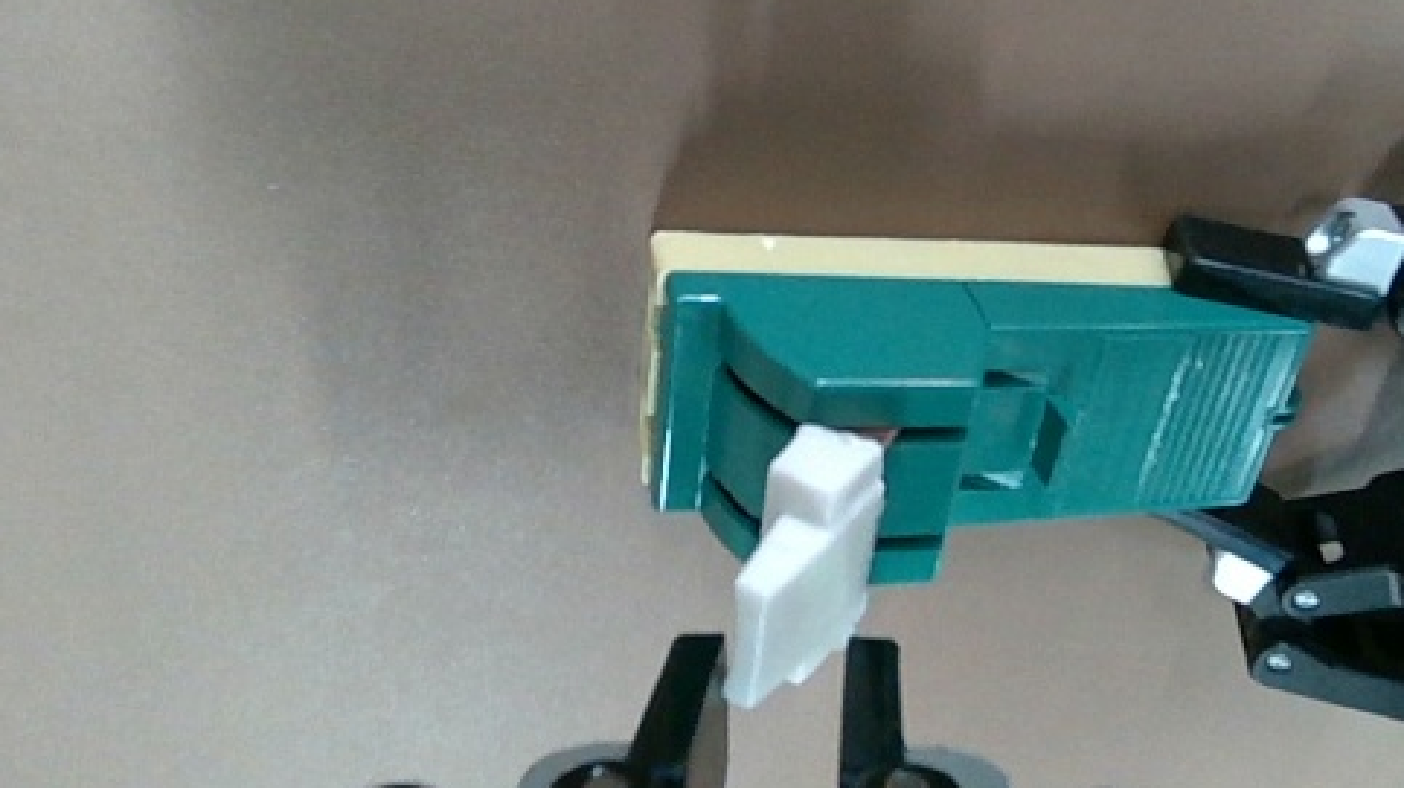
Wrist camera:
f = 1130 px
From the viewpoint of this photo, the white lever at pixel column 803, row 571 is 15 cm away.
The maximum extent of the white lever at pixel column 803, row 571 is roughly 4 cm.
